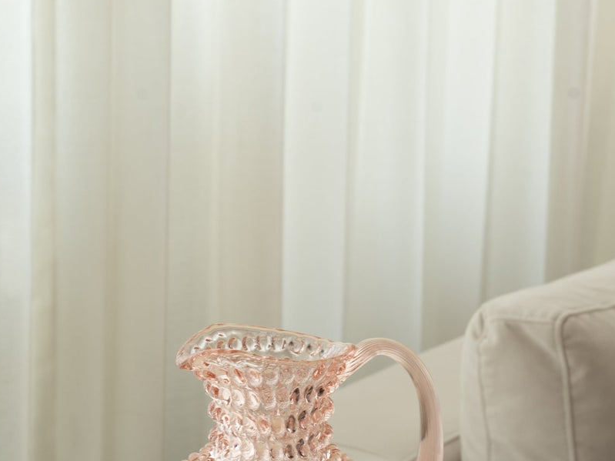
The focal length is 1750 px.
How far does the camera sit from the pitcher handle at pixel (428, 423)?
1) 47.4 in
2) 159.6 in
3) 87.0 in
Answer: 1
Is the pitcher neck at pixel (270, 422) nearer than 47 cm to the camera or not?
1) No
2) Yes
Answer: 1
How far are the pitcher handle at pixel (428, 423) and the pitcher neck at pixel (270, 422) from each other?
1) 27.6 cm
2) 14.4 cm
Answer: 2
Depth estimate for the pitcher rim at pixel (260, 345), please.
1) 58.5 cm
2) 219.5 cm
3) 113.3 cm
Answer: 3
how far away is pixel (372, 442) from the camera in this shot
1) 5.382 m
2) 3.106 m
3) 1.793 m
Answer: 3
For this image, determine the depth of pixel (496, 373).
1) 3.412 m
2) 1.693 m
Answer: 2
